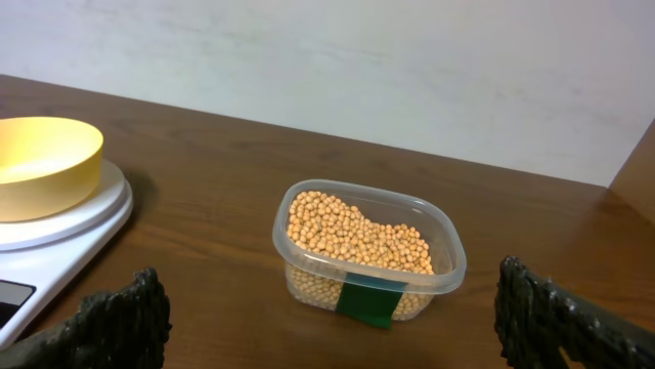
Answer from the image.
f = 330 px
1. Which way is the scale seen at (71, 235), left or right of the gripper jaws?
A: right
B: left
B: left
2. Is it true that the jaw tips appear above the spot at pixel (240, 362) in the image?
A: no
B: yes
B: yes
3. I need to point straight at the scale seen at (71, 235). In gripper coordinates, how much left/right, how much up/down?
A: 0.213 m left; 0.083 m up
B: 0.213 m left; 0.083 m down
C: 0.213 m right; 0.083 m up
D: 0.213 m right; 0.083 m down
B: 0.213 m left; 0.083 m down
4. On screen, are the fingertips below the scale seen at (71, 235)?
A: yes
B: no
A: yes
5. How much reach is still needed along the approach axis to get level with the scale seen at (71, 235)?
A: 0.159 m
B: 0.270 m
A: 0.159 m
